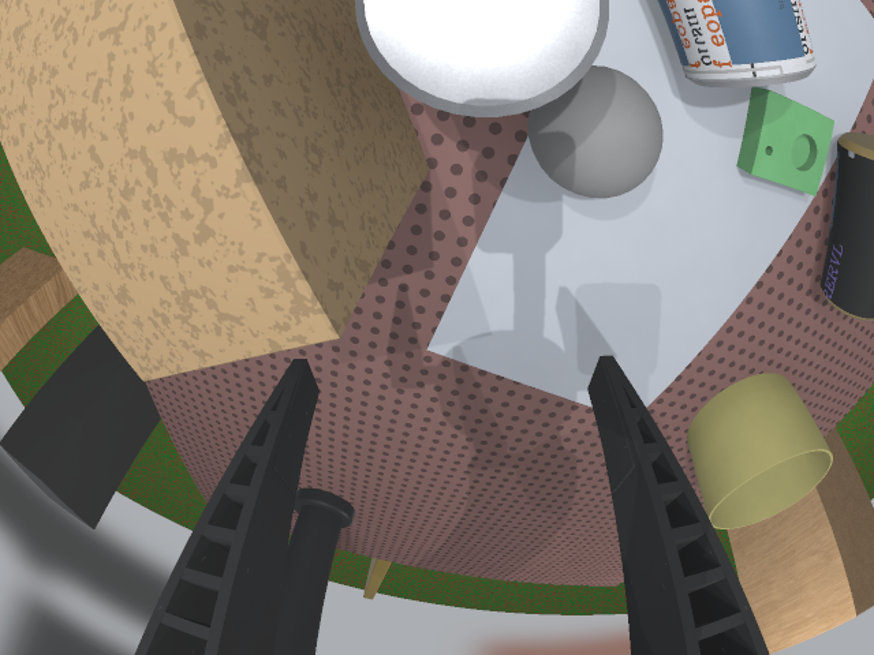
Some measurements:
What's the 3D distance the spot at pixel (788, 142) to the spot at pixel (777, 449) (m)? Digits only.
0.227
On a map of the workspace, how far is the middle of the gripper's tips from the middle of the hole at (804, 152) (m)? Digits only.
0.220
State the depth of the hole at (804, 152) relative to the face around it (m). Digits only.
0.008
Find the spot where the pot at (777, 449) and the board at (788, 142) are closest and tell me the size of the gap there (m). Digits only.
0.179
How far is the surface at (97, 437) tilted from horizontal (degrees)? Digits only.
90
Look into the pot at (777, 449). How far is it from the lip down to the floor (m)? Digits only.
0.090
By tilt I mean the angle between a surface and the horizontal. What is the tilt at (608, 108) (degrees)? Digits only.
26
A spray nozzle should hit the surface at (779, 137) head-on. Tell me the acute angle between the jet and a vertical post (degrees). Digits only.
0
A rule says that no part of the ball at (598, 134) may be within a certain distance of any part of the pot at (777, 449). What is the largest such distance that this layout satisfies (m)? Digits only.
0.239
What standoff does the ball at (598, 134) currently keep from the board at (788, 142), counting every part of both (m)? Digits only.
0.076
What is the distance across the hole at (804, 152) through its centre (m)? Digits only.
0.025
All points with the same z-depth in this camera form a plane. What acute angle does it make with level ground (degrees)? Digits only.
38
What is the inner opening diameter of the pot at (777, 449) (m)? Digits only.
0.130
